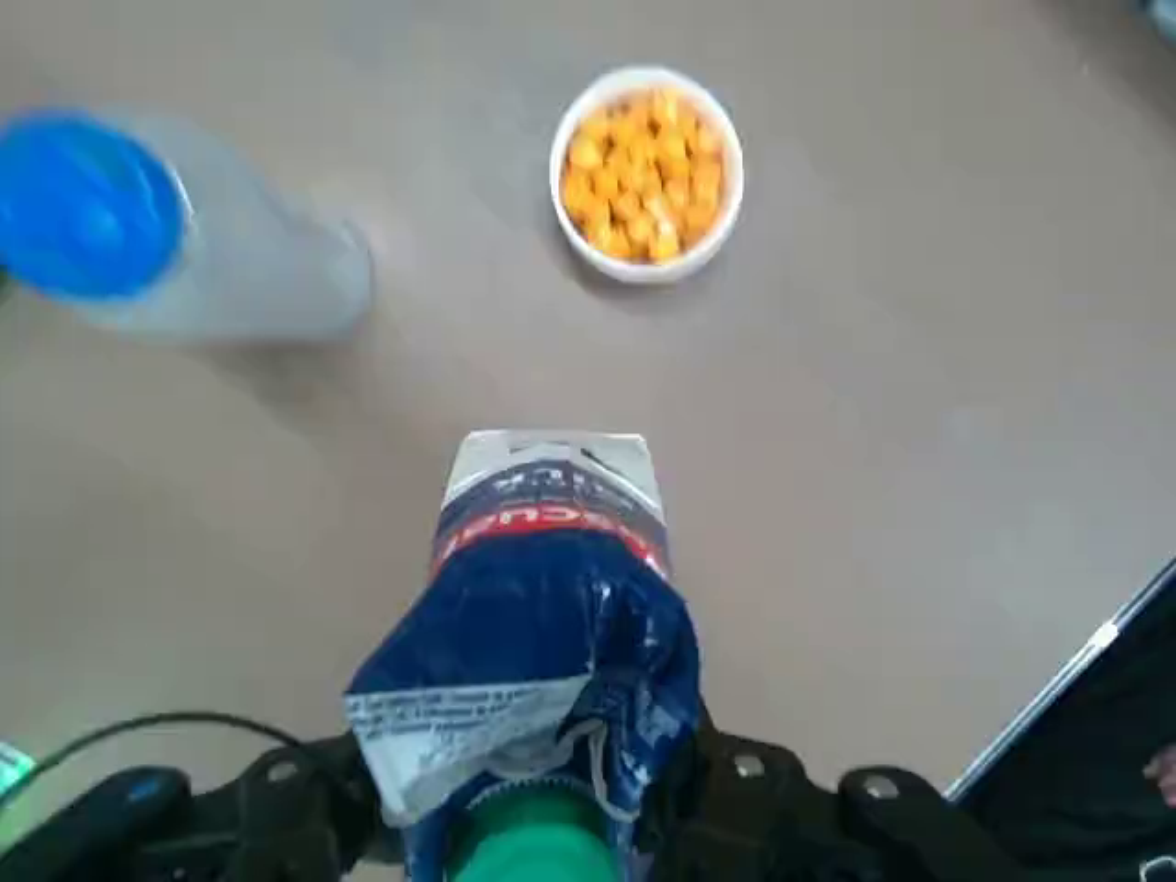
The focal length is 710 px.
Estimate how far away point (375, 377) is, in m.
0.495
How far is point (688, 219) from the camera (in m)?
0.437
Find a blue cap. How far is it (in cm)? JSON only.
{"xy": [92, 212], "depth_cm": 23.8}
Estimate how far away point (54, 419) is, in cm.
48.7
